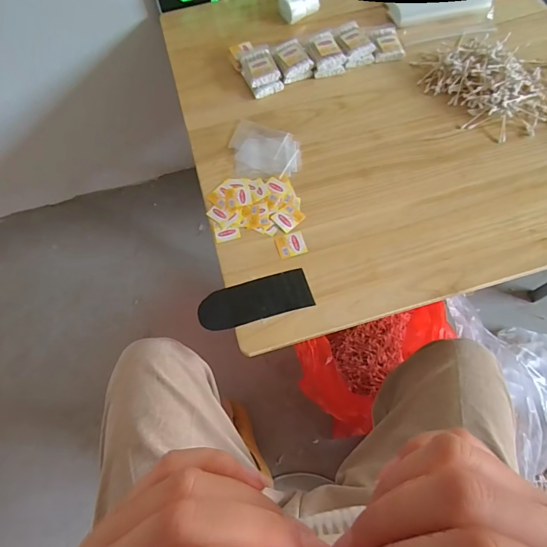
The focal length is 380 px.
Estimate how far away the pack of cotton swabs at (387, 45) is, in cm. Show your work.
Opposite edges: (384, 27), (390, 61)
Physical span: about 6.7 cm
Span in pixels = sqrt((390 - 384)^2 + (61 - 27)^2) = 35 px
Depth = focal length * physical span / span in pixels = 380 * 6.7 / 35 = 72.7 cm
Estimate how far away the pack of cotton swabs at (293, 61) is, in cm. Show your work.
Opposite edges: (286, 41), (302, 80)
Physical span: about 8.0 cm
Span in pixels = sqrt((302 - 286)^2 + (80 - 41)^2) = 42 px
Depth = focal length * physical span / span in pixels = 380 * 8.0 / 42 = 72.4 cm
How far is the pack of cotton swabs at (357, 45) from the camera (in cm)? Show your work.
Opposite edges: (348, 22), (363, 65)
Physical span: about 8.9 cm
Span in pixels = sqrt((363 - 348)^2 + (65 - 22)^2) = 46 px
Depth = focal length * physical span / span in pixels = 380 * 8.9 / 46 = 73.5 cm
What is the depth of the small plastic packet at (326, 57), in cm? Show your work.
Opposite edges: (321, 32), (333, 76)
Physical span: about 8.7 cm
Span in pixels = sqrt((333 - 321)^2 + (76 - 32)^2) = 46 px
Depth = focal length * physical span / span in pixels = 380 * 8.7 / 46 = 71.9 cm
